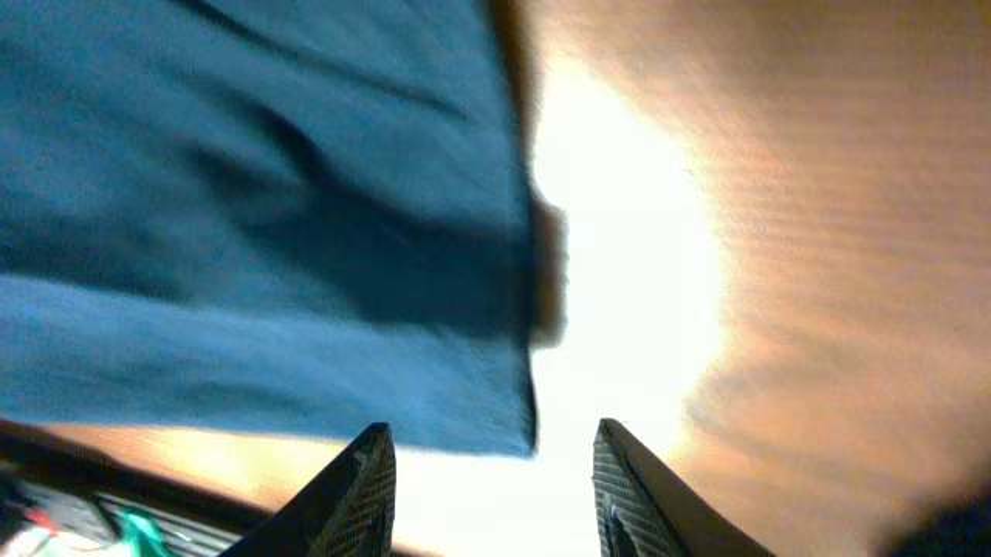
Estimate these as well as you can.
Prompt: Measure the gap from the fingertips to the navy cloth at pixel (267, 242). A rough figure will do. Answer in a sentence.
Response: It's 146 mm.

